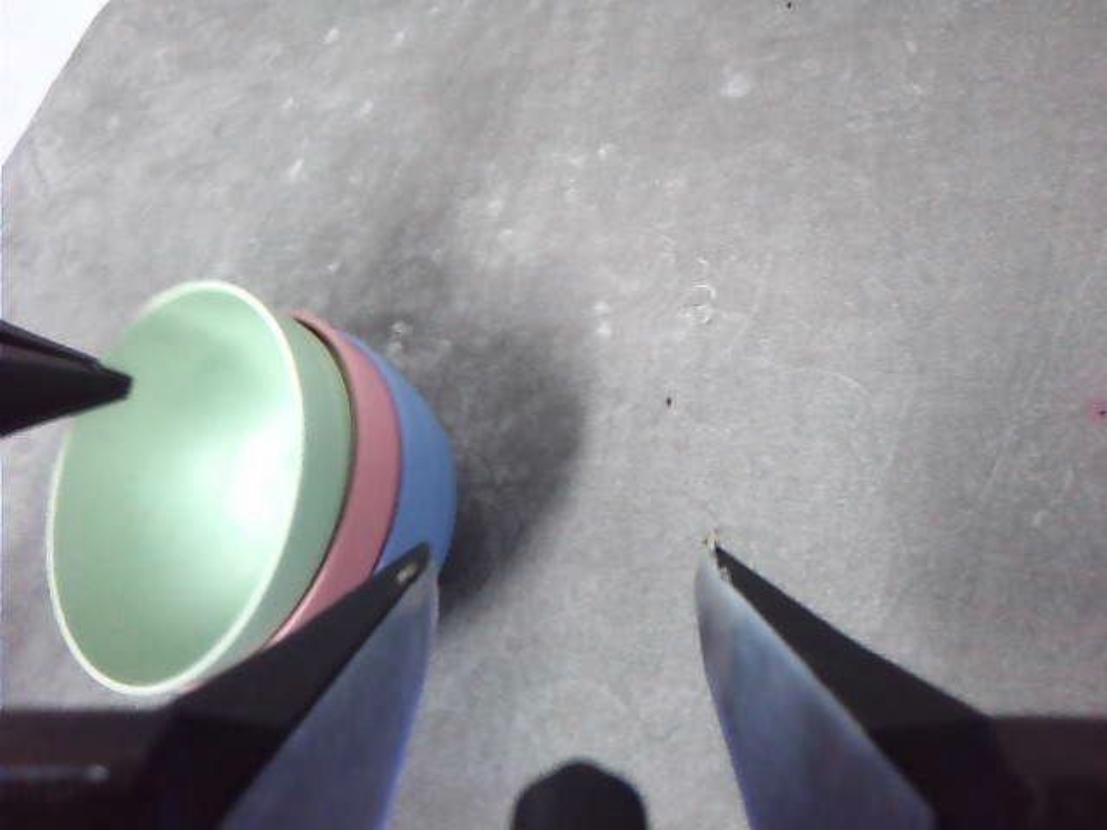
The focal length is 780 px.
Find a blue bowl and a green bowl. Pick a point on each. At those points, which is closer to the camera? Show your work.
Blue bowl: at (428, 483), depth ≈ 27.9 cm
Green bowl: at (198, 497), depth ≈ 33.0 cm
Comparison: 27.9 < 33.0
Closer: blue bowl
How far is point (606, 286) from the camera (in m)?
0.384
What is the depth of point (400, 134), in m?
0.510
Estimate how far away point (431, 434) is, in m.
0.293
